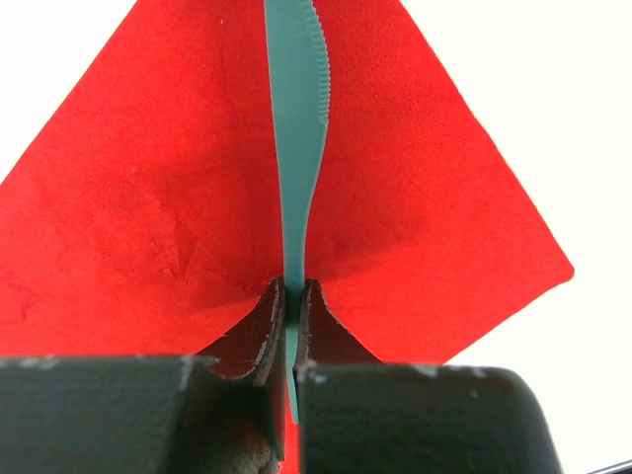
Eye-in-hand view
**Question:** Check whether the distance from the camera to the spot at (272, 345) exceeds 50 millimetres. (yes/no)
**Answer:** yes

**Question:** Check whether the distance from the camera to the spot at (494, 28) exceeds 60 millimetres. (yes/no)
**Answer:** yes

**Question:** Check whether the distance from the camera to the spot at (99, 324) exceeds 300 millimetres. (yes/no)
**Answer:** no

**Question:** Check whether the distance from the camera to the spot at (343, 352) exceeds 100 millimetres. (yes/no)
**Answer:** no

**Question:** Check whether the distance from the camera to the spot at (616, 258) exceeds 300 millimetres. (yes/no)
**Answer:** no

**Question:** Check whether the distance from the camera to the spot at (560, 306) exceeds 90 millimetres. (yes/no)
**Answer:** yes

